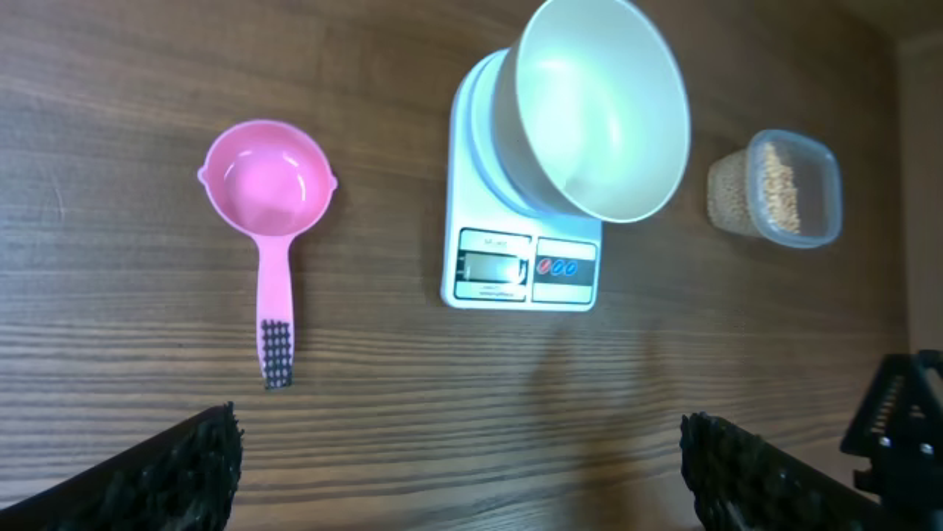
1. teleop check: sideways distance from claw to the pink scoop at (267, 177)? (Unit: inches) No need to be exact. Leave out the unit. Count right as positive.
-5
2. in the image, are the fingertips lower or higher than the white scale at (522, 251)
lower
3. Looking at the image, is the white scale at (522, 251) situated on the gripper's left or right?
right
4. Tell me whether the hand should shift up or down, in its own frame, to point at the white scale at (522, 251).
down
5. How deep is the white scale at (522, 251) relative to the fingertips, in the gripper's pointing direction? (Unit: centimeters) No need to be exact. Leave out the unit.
29
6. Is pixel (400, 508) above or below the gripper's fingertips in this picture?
below
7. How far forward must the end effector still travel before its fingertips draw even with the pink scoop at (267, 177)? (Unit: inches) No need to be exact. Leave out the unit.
9
